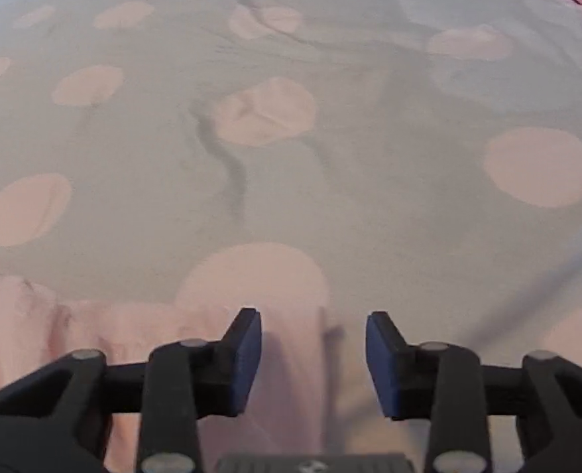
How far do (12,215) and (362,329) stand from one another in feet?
0.670

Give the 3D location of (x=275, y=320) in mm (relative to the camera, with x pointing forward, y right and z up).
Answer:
(176, -6, -30)

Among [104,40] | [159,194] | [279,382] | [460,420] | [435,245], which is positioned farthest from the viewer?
[104,40]

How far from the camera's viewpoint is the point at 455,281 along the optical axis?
0.629 feet

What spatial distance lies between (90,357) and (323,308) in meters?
0.114

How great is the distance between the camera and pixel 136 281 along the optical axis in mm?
213

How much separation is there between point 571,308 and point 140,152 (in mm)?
236

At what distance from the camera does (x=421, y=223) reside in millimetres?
215

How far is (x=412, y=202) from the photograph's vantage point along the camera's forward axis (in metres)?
0.224

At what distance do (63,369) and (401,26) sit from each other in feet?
1.126

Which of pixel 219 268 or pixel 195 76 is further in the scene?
pixel 195 76

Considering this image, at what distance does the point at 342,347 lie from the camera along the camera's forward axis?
0.174 m

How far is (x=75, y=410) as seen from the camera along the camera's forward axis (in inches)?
2.68

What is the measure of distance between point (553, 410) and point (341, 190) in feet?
0.583

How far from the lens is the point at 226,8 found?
15.84 inches

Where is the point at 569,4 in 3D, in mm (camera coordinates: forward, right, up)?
(356, 246, 203)

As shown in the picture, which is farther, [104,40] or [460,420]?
[104,40]

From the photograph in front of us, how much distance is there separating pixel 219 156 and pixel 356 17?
0.185 m

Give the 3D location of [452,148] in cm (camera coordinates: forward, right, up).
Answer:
(24.5, 8.3, 4.5)

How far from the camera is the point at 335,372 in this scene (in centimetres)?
16.3

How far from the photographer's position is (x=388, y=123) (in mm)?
266

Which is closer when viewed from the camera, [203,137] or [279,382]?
[279,382]

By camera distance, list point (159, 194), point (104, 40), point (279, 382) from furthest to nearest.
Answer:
1. point (104, 40)
2. point (159, 194)
3. point (279, 382)
